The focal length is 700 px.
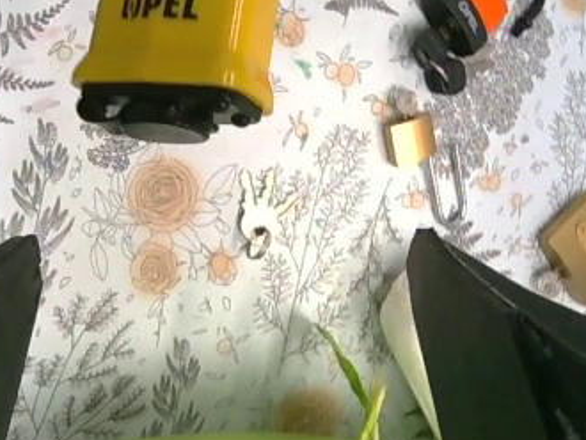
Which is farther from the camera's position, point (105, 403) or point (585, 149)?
point (585, 149)

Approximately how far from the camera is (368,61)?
411mm

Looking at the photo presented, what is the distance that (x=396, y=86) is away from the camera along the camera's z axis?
42.3 centimetres

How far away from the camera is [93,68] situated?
0.166m

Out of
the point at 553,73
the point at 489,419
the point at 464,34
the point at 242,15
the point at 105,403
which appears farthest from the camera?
the point at 553,73

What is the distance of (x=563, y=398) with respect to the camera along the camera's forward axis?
0.086 m

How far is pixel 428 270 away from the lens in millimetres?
140

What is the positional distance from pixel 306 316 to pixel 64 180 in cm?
16.6

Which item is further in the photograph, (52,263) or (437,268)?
(52,263)

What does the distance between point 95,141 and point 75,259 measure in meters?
0.063

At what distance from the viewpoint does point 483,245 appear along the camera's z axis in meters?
0.476

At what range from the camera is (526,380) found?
0.315 feet

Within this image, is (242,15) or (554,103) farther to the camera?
(554,103)

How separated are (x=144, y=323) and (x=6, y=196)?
4.05 inches

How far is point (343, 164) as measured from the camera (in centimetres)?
41.8

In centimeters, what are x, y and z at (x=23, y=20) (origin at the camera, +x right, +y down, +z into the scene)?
(-13.2, -9.8, 32.5)

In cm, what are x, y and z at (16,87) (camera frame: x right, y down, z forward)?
(-13.6, -6.5, 33.0)

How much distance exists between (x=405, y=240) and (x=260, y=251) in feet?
0.348

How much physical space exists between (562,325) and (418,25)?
35.0 cm

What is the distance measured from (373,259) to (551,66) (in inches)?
7.04

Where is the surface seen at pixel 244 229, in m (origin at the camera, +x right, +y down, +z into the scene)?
(-0.028, 0.005, 0.394)

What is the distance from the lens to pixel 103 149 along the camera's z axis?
0.355 m

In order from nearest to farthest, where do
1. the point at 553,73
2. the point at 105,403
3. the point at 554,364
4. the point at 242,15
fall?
the point at 554,364 < the point at 242,15 < the point at 105,403 < the point at 553,73
